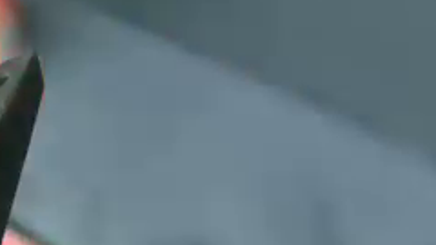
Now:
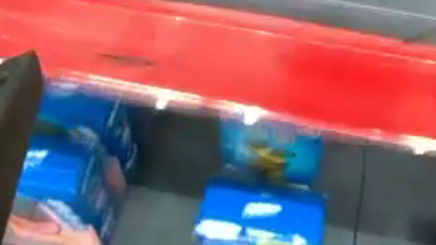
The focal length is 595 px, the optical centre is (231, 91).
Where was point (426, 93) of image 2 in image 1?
out of view
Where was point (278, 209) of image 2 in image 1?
out of view
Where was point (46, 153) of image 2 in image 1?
out of view
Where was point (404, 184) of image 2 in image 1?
out of view
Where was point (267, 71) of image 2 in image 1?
out of view
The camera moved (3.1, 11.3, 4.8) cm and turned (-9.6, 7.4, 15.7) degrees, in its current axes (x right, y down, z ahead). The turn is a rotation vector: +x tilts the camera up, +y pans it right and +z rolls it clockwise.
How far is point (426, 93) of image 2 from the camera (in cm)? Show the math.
Match in image 1: out of view, so can't triangulate
Depth by eye: about 20.9 cm
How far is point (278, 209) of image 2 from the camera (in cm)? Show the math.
Match in image 1: out of view, so can't triangulate
Depth by eye: about 46.2 cm
